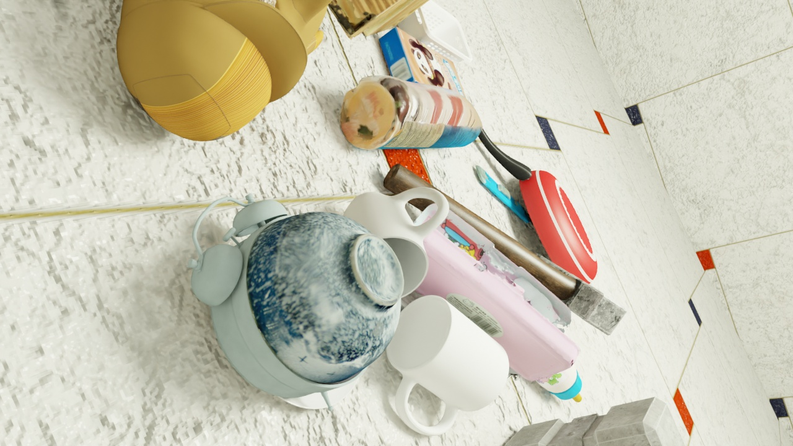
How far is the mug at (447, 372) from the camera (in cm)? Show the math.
Edge pixels: (438, 296), (438, 435)
Actual size across the view ≈ 12.5 cm
Apparent size = 435 - 296 = 139 px
Focal length ≈ 570 px
Distance = focal length * actual size / apparent size = 570 * 12.5 / 139 = 51.3 cm
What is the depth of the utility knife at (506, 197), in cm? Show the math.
Edge pixels: (474, 168), (531, 222)
Actual size across the view ≈ 12.2 cm
Apparent size = sqrt((531 - 474)^2 + (222 - 168)^2) = 79 px
Distance = focal length * actual size / apparent size = 570 * 12.2 / 79 = 88.0 cm
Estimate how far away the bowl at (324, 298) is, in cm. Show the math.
Edge pixels: (324, 212), (324, 383)
Actual size across the view ≈ 11.1 cm
Apparent size = 383 - 212 = 171 px
Distance = focal length * actual size / apparent size = 570 * 11.1 / 171 = 37.0 cm
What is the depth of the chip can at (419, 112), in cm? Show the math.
Edge pixels: (339, 117), (478, 115)
Actual size across the view ≈ 16.5 cm
Apparent size = sqrt((478 - 339)^2 + (117 - 115)^2) = 139 px
Distance = focal length * actual size / apparent size = 570 * 16.5 / 139 = 67.7 cm
